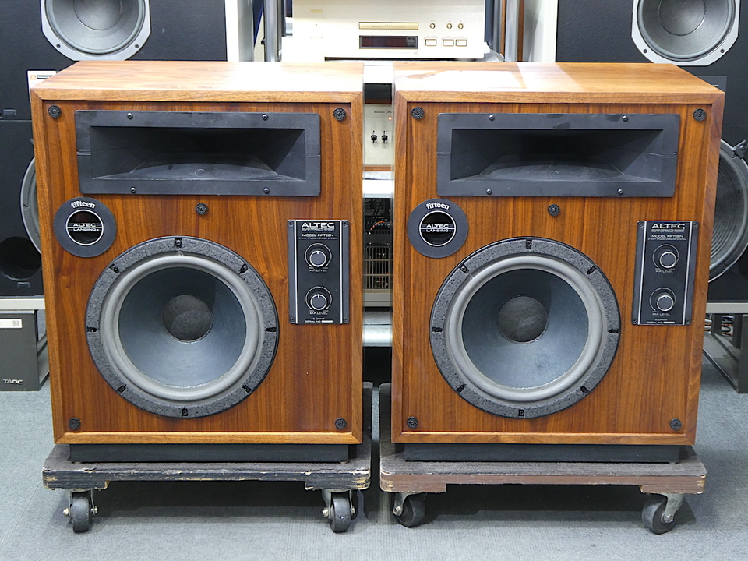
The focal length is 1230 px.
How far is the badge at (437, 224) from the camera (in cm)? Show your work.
Edges: (407, 228), (468, 228)
Actual size ≈ 12.9 cm
Size in pixels = 468 − 407 = 61 px
Distance from the camera = focal length × actual size ÷ size in pixels = 1230 × 12.9 ÷ 61 = 260.1 cm
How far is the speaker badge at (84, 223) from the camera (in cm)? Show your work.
Edges: (53, 226), (116, 226)
Actual size ≈ 13.2 cm
Size in pixels = 116 − 53 = 63 px
Distance from the camera = focal length × actual size ÷ size in pixels = 1230 × 13.2 ÷ 63 = 257.7 cm
